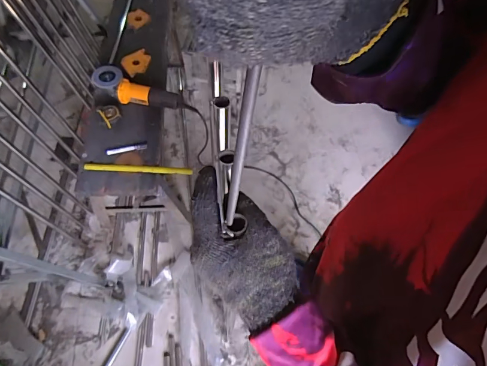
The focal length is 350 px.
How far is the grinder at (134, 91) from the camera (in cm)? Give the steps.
Edges: (94, 69), (179, 108)
Real size: about 31.7 cm
Size in pixels = sqrt((179 - 94)^2 + (108 - 69)^2) = 94 px
Distance = focal length * real size / size in pixels = 350 * 31.7 / 94 = 118.0 cm
